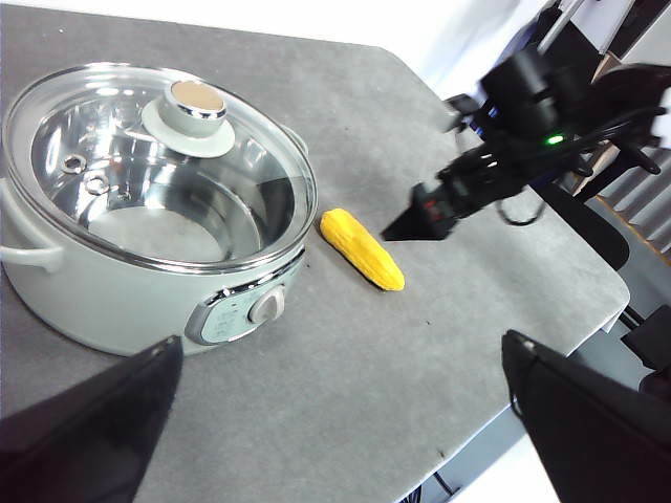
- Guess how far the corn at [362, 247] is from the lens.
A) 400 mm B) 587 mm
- B) 587 mm
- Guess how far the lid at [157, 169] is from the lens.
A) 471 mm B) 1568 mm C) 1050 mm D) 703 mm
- A) 471 mm
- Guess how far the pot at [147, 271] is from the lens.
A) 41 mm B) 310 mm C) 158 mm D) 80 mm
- B) 310 mm
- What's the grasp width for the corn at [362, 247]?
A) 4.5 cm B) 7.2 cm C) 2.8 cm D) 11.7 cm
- A) 4.5 cm
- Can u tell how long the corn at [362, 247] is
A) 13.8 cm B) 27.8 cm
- A) 13.8 cm
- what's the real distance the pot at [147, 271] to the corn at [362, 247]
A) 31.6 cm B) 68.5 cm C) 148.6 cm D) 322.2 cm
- A) 31.6 cm
